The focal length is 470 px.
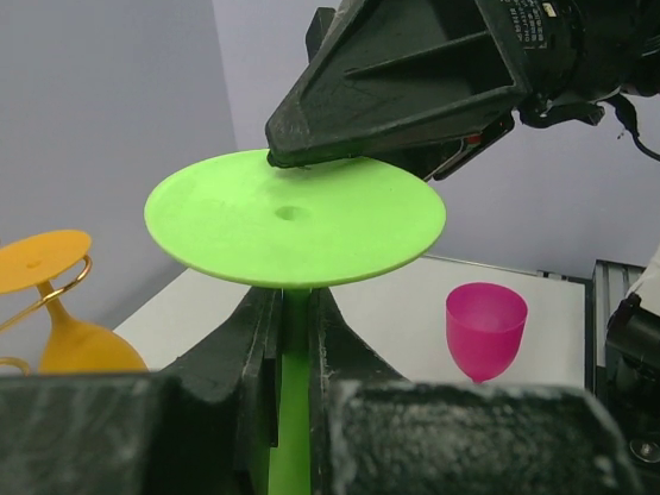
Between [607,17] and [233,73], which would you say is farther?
[233,73]

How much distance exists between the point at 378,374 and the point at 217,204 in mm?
64

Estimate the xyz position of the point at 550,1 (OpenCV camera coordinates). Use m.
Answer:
(0.092, -0.103, 0.194)

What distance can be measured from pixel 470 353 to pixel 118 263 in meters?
0.61

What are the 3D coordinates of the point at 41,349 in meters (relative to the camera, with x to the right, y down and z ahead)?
(-0.440, 0.155, 0.694)

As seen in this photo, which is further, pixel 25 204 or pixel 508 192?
pixel 508 192

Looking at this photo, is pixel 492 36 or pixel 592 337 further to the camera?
pixel 592 337

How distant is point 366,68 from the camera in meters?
0.14

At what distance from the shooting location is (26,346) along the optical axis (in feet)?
2.21

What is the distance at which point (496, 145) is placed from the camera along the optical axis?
80.0 centimetres

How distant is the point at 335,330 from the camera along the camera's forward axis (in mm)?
101

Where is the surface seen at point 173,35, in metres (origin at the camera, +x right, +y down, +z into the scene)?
(-0.283, -0.383, 0.821)

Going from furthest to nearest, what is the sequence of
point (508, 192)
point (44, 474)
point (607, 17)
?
point (508, 192) → point (607, 17) → point (44, 474)

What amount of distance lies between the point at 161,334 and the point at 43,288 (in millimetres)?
488

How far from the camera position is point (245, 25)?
0.89 m

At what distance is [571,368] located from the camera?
24.91 inches

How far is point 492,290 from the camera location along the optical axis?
53.0 cm

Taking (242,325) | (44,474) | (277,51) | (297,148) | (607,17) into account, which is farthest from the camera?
(277,51)

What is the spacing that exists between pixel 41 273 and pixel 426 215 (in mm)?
266

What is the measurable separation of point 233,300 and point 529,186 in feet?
1.82

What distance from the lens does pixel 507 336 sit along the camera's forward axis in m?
0.47

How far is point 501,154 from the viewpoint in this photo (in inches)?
31.64
